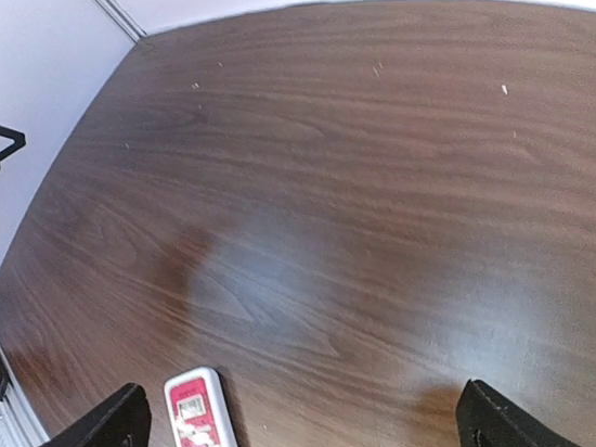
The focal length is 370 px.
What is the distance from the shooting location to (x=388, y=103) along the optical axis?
339 millimetres

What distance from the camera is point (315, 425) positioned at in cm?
24.0

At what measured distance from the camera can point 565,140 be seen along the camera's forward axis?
0.807 ft

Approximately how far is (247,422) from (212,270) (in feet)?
0.47

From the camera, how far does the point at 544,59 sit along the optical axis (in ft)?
0.93

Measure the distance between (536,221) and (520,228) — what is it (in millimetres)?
14

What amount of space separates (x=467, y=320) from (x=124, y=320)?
33.6 centimetres

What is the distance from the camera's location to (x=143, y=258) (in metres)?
0.39

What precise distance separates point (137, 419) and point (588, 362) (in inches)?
10.13

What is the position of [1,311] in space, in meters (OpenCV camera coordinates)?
(-0.545, 0.167, 0.512)

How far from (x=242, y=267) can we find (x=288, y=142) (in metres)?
0.14

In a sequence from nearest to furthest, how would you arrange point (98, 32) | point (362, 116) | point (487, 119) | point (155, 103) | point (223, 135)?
point (487, 119)
point (362, 116)
point (223, 135)
point (155, 103)
point (98, 32)

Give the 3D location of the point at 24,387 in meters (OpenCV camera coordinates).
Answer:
(-0.400, 0.244, 0.398)

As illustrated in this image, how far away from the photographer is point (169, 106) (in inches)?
20.14

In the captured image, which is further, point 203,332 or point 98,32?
point 98,32

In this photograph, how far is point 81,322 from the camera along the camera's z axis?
0.39 metres

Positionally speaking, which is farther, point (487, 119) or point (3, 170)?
point (3, 170)

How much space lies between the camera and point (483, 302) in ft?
0.75

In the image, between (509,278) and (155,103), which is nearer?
(509,278)

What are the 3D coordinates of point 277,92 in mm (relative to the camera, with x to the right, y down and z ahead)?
(-24, -153, 414)

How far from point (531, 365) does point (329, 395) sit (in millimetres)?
143

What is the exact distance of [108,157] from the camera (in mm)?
530

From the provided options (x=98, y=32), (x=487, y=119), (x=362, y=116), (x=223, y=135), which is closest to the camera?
(x=487, y=119)
